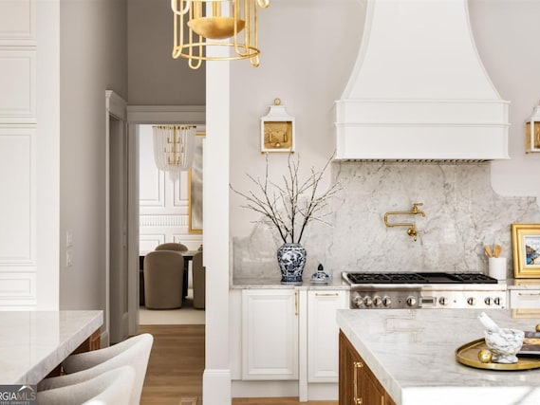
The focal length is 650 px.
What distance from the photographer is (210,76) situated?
4.55 meters

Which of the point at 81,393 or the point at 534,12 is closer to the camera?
the point at 81,393

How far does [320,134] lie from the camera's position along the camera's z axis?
5264 mm

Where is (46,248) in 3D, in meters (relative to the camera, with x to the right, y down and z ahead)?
(-1.43, 0.29, 4.15)

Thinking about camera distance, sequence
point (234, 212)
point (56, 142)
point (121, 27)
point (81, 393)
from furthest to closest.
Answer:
point (121, 27) → point (234, 212) → point (56, 142) → point (81, 393)

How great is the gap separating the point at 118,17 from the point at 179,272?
3.56 metres

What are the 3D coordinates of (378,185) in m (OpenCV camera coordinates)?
(0.88, -0.14, 5.25)

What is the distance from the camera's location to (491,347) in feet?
6.81

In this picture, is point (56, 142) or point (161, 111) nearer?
point (56, 142)

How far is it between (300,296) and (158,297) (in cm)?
419

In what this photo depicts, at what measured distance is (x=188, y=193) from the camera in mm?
10976

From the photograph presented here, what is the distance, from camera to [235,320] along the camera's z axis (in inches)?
185

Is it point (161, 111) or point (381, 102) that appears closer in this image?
point (381, 102)

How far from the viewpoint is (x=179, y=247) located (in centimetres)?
987

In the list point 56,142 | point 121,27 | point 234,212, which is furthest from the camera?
point 121,27

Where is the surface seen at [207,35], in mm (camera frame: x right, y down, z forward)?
(-230, -614, 2379)

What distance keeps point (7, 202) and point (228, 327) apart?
1687mm

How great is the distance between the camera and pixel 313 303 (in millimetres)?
4644

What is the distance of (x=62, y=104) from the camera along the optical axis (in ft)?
14.0

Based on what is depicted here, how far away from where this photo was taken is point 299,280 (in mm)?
4817

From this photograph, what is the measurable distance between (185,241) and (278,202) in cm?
593

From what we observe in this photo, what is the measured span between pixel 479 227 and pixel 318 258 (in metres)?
1.35

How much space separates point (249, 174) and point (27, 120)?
1786 millimetres
